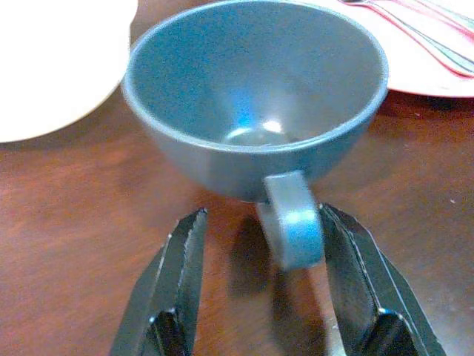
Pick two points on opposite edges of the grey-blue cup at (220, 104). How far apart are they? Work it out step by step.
True size: about 9.0 cm
Endpoints: (128, 67), (344, 154)
Size in pixels = sqrt((344 - 128)^2 + (154 - 67)^2) = 233 px
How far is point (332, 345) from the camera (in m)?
0.115
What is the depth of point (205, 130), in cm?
16.2
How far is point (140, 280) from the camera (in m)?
0.072
